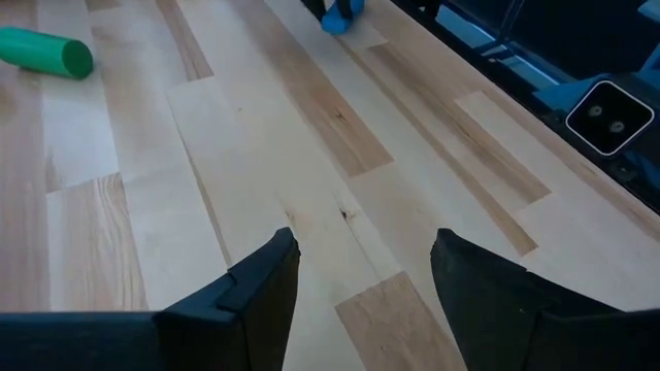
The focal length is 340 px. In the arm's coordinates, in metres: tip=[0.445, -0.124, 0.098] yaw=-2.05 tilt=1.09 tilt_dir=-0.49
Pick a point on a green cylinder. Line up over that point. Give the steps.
Green cylinder: pixel (39, 52)
Where the gripper would land: (352, 335)
Offset right in the picture ≈ -0.241 m
Offset up in the picture ≈ 0.194 m
Picture right, in the arm's axes = (cos(yaw), sin(yaw)) = (cos(-2.05), sin(-2.05)) = (-0.461, -0.887)
Picture up, in the arm's axes = (-sin(yaw), cos(yaw)) = (0.887, -0.461)
Move = offset right * picture right + offset up * picture up = -0.241 * (-0.461, -0.887) + 0.194 * (0.887, -0.461) = (0.283, 0.124) m
Goal = tip + move = (0.445, -0.124) + (0.283, 0.124) = (0.728, 0.000) m
Distance to move = sqrt(0.283^2 + 0.124^2) = 0.309 m
Lined up before the move (within 0.02 m)? 0.309 >= 0.02, so no
